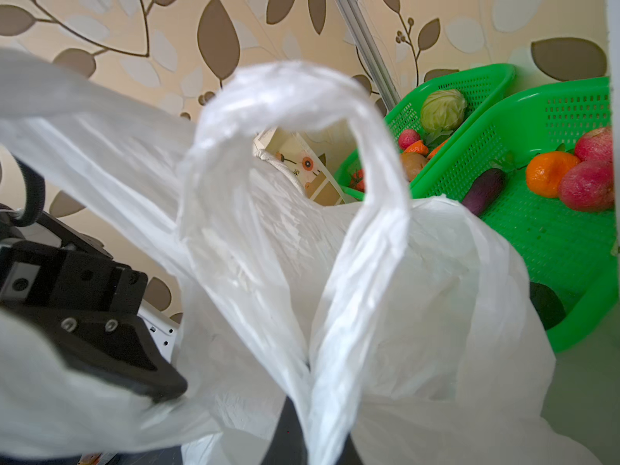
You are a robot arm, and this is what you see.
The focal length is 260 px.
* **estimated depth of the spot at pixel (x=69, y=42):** 20 inches.
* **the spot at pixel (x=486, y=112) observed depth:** 17 inches.
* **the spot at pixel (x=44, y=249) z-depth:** 5 inches.
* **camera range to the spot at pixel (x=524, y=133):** 17 inches.
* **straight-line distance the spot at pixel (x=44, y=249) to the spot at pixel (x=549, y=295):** 16 inches.
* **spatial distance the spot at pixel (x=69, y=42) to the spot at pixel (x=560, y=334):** 34 inches.
